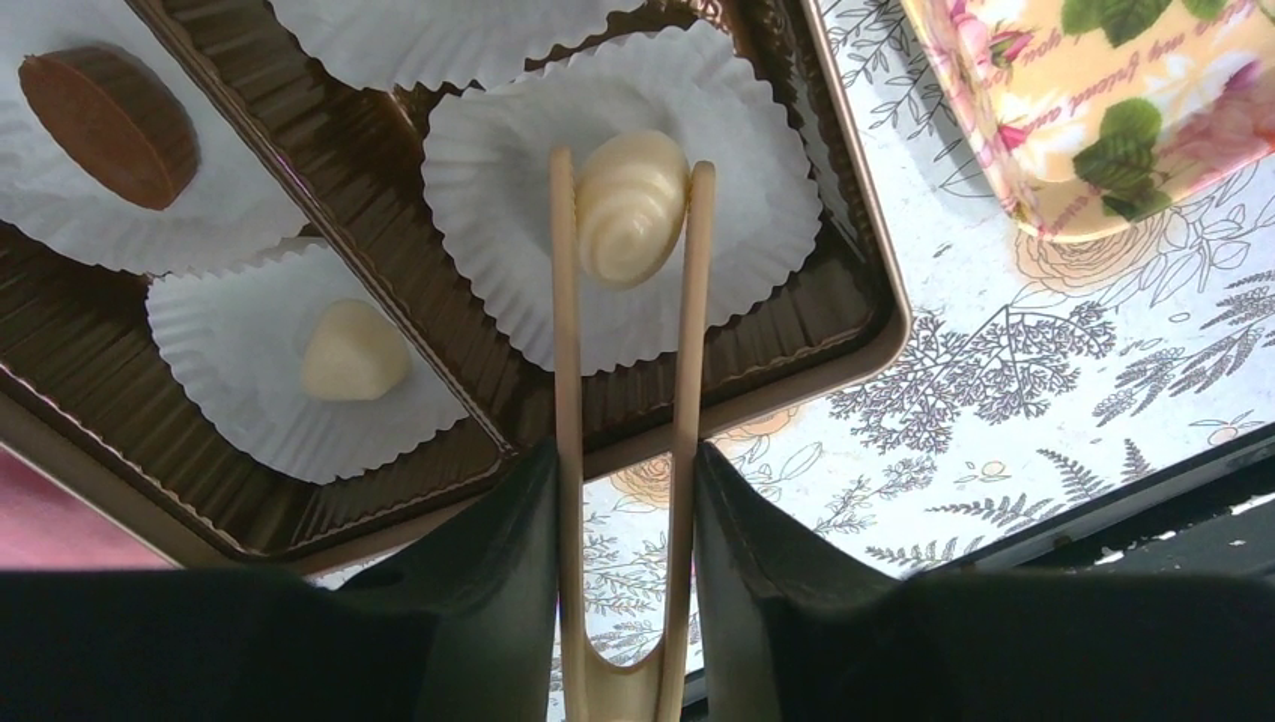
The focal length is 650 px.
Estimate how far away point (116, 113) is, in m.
0.144
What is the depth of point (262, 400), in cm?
19.7
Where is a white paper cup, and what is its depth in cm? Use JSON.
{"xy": [666, 81], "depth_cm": 14.4}
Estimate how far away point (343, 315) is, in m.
0.189
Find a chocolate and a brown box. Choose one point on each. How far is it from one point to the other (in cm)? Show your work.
Chocolate: pixel (113, 116), depth ≈ 14.4 cm
Brown box: pixel (99, 417), depth ≈ 16.4 cm
Difference in the image plane ≈ 7.2 cm
Depth difference = 16.4 − 14.4 = 2.0 cm
Distance = √(difference in the image plane² + depth difference²) = √(7.2² + 2.0²) = 7.5 cm
